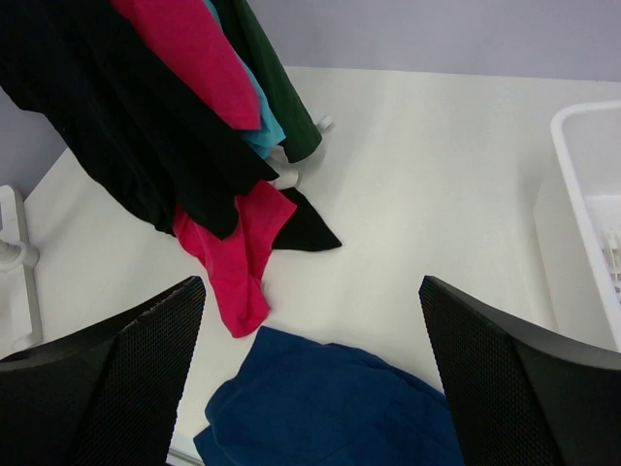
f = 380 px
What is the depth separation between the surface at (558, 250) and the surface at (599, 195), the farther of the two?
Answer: Close to 8.9 centimeters.
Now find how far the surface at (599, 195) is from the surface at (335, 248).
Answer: Somewhere around 36.2 centimeters.
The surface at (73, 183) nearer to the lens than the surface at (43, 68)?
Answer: No
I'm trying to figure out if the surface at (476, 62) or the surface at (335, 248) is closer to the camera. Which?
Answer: That would be the surface at (335, 248).
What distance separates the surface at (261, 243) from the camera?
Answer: The surface at (261, 243) sits about 55.3 centimeters away.
